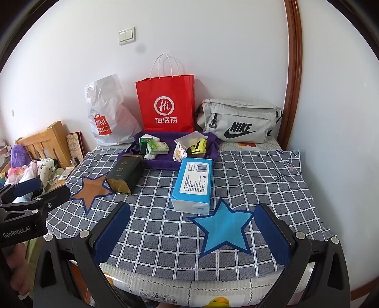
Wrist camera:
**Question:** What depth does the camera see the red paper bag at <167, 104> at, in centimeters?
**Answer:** 55.9 cm.

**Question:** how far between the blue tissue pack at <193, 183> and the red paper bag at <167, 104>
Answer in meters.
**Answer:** Just about 0.367 m.

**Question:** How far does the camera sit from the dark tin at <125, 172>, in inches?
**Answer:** That's 15.2 in.

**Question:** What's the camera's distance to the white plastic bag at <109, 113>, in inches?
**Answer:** It's about 19.7 in away.

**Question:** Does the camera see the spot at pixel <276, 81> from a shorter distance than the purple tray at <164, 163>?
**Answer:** No

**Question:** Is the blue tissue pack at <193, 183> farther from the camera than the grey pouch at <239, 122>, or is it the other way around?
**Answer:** Farther: the grey pouch

